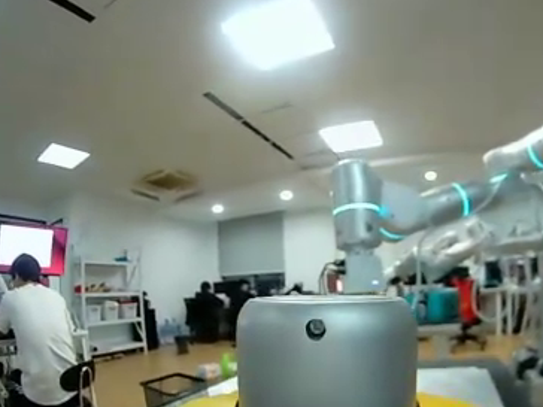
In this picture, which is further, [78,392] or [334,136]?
[334,136]

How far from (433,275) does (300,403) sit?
177.0cm

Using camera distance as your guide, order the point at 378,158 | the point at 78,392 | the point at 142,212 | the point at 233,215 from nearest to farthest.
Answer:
1. the point at 78,392
2. the point at 378,158
3. the point at 142,212
4. the point at 233,215

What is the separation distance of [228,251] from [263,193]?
1.643 meters

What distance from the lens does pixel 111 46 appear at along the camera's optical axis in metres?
1.908

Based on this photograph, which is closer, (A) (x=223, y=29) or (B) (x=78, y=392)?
(B) (x=78, y=392)

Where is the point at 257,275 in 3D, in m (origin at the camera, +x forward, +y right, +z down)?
(5.755, -0.277, 1.311)

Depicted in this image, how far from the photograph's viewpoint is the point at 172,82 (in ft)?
8.028

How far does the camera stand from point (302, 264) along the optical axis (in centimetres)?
545.3

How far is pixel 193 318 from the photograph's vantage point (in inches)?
217.93

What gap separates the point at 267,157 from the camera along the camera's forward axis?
400.1 centimetres

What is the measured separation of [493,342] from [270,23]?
4.329m

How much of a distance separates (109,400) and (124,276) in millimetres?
2849

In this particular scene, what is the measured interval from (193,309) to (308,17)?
5217 mm

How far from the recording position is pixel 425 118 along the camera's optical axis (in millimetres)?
2928

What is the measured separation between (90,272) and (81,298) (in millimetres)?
468

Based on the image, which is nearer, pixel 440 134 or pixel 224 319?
pixel 440 134

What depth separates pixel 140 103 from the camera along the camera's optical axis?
104.81 inches

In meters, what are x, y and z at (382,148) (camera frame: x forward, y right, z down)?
(3.702, 1.335, -0.715)

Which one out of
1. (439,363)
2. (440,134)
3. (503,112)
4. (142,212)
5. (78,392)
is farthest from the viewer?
(142,212)

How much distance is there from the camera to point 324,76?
2.460 m

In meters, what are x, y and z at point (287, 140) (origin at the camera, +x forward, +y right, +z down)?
(3.587, 0.162, -0.720)

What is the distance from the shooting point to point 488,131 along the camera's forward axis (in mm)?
2944
